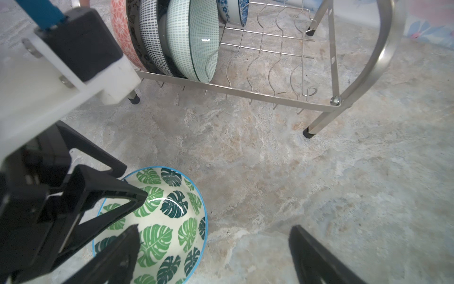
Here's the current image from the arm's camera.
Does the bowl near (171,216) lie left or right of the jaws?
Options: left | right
left

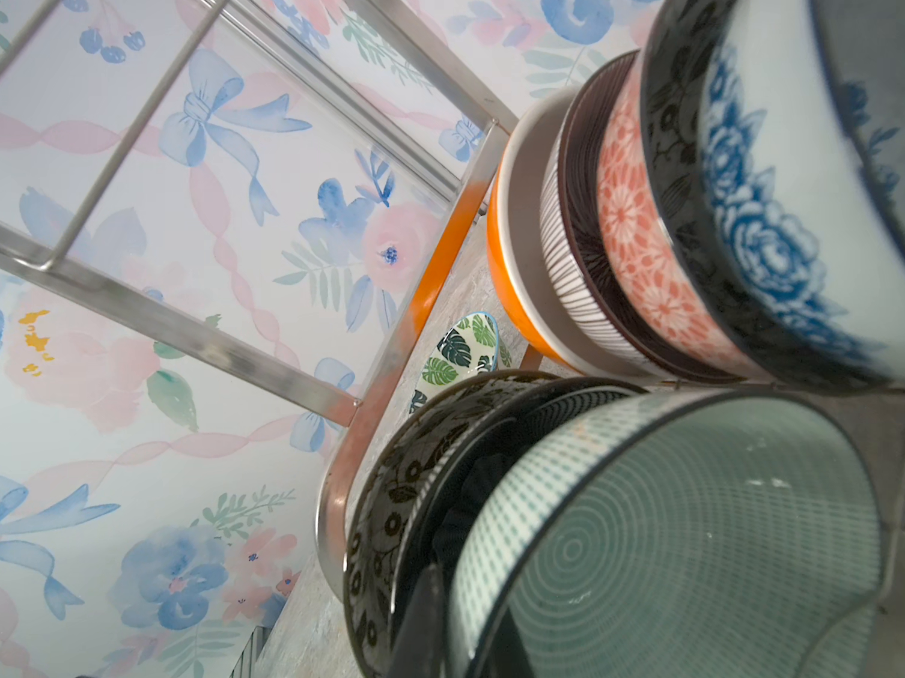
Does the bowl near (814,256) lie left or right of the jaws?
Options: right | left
right

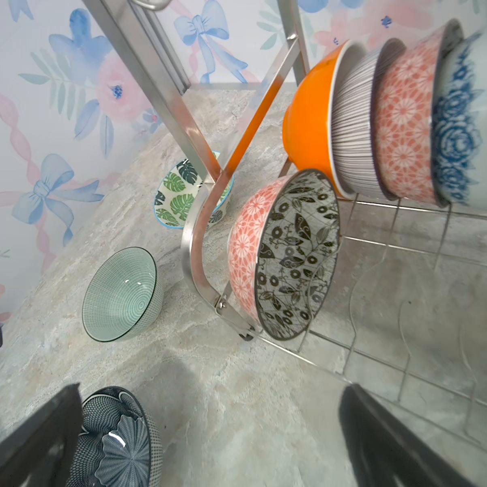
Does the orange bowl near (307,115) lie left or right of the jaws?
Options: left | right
right

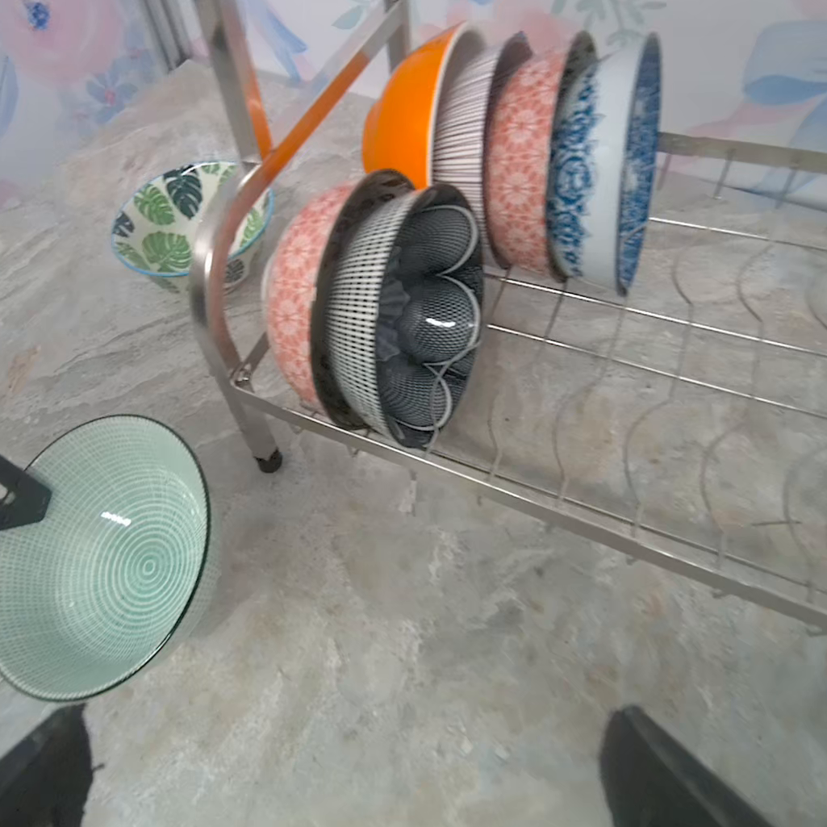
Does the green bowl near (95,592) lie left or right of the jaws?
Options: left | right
left

